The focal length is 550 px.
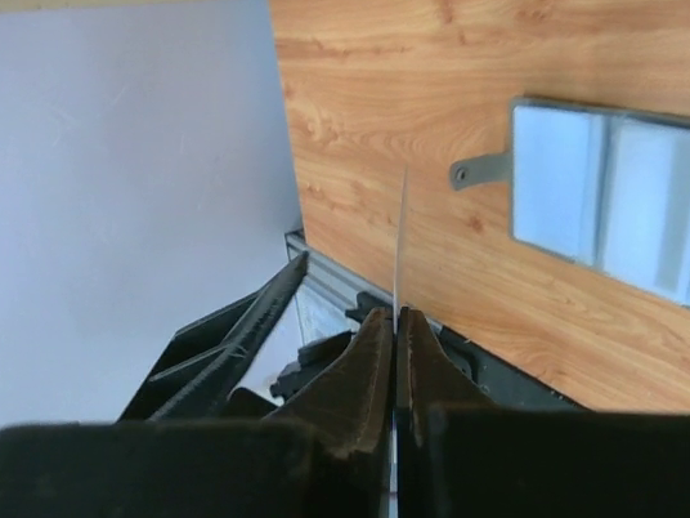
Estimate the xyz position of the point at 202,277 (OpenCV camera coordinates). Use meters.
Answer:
(-0.190, 0.025, 0.767)

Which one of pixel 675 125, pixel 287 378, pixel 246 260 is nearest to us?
pixel 675 125

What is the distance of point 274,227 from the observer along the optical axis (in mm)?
795

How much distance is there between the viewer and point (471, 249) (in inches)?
17.87

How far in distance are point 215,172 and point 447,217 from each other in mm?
369

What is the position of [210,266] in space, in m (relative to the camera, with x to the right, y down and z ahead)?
(-0.180, 0.009, 0.767)

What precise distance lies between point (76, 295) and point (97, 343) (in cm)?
7.0

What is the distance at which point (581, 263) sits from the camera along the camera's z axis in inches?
13.58

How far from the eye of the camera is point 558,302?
1.262 ft

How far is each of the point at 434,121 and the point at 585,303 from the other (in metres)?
0.188

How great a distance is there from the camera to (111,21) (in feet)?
2.037

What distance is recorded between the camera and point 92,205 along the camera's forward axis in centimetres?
67.0

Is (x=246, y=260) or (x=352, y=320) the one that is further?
(x=246, y=260)

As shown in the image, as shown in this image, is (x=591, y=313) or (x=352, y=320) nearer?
(x=591, y=313)

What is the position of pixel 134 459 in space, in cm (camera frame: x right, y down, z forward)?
(-1.2, 1.2, 3.4)

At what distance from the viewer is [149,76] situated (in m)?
0.656

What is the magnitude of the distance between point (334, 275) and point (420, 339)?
0.599 meters

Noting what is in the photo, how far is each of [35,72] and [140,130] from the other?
11.6 cm

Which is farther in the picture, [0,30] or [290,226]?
[290,226]

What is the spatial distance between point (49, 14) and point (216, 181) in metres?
0.249

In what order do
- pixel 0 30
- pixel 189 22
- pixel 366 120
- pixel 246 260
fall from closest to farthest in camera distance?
pixel 366 120
pixel 0 30
pixel 189 22
pixel 246 260

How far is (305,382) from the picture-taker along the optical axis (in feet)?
1.590

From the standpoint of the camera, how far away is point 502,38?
0.358m
